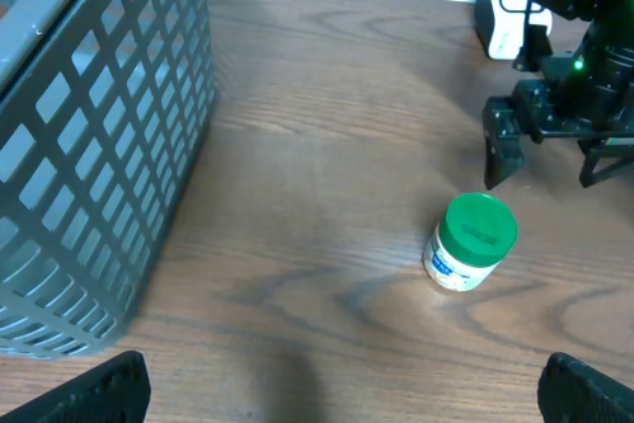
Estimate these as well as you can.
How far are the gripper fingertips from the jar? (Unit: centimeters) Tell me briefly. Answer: 27.4 centimeters in a straight line.
